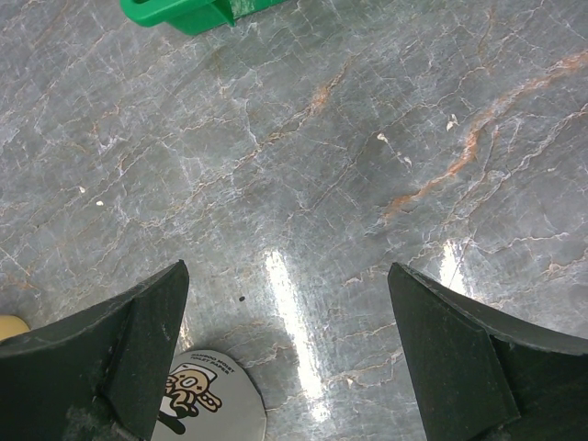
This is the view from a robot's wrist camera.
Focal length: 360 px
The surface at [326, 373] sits 28.4 cm from the camera.
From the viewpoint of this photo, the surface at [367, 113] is 26.5 cm away.
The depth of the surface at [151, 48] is 32.0 cm.
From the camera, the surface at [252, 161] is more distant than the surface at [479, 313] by 20.6 cm.
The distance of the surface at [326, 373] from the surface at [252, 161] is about 18.0 cm.
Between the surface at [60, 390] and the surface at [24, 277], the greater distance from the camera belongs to the surface at [24, 277].
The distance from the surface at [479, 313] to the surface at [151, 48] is 33.9 cm.
